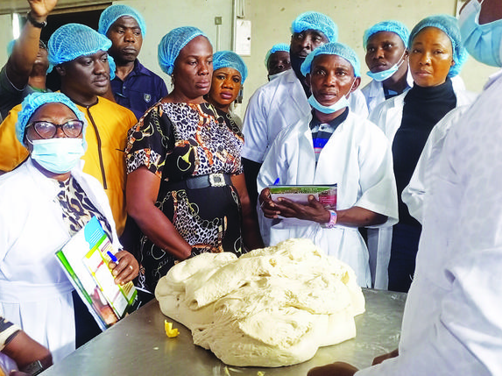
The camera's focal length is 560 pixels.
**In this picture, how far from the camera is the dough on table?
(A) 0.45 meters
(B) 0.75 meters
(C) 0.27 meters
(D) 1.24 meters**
(D) 1.24 meters

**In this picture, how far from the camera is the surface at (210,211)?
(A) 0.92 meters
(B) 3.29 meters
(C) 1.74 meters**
(C) 1.74 meters

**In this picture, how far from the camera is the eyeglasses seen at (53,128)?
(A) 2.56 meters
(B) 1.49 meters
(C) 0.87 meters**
(B) 1.49 meters

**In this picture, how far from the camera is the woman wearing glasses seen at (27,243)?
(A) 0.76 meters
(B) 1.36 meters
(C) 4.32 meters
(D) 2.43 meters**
(B) 1.36 meters

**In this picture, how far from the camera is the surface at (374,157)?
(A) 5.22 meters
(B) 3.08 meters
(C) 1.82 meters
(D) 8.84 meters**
(C) 1.82 meters

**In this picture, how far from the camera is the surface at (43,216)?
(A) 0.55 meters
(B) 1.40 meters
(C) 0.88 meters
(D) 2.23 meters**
(B) 1.40 meters

